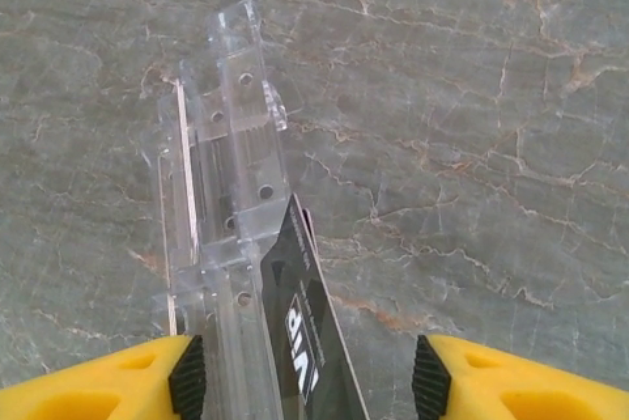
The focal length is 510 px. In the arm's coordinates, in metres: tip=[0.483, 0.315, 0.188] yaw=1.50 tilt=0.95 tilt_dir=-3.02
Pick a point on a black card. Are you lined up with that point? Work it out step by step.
Black card: pixel (300, 314)
Spot straight below the gripper: (363, 381)
Offset right in the picture ≈ -0.022 m
Offset up in the picture ≈ 0.021 m
Picture right, in the arm's axes = (cos(yaw), sin(yaw)) = (cos(1.50), sin(1.50)) = (0.071, 0.997)
Picture up, in the arm's axes = (-sin(yaw), cos(yaw)) = (-0.997, 0.071)
Move = offset right × picture right + offset up × picture up = -0.022 × (0.071, 0.997) + 0.021 × (-0.997, 0.071) = (-0.022, -0.020) m
Goal = tip + move = (0.483, 0.315) + (-0.022, -0.020) = (0.461, 0.295) m
Length of the move = √((-0.022)² + (-0.020)²) = 0.030 m
Lined up (within 0.02 m)? 0.030 ≥ 0.02, so no
